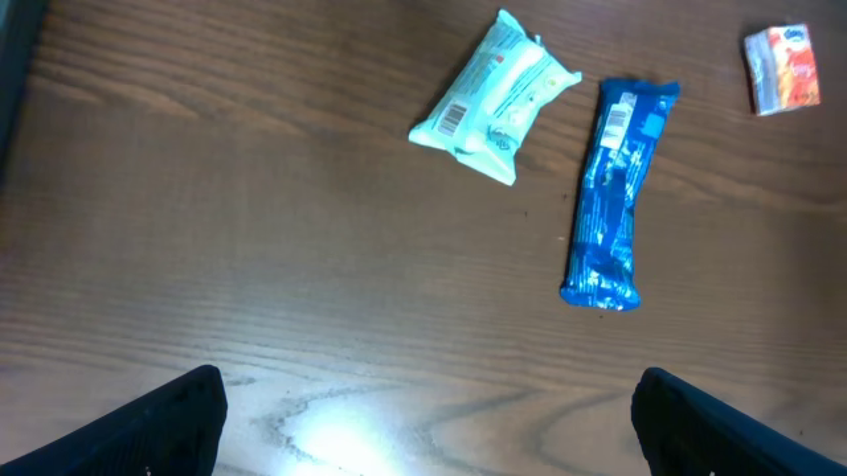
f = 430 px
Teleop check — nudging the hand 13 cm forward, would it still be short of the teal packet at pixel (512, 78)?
Yes
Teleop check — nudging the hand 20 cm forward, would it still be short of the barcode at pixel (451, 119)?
Yes
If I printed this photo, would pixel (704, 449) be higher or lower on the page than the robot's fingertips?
Lower
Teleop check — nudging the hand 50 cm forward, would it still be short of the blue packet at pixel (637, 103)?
No
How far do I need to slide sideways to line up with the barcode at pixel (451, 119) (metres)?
Right 0.018 m
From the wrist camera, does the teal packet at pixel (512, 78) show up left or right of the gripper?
Right
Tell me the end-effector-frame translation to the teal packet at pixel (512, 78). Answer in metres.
Right 0.063 m; up 0.039 m; forward 0.266 m
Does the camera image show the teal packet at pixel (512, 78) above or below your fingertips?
Above
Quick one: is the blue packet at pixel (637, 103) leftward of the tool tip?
No
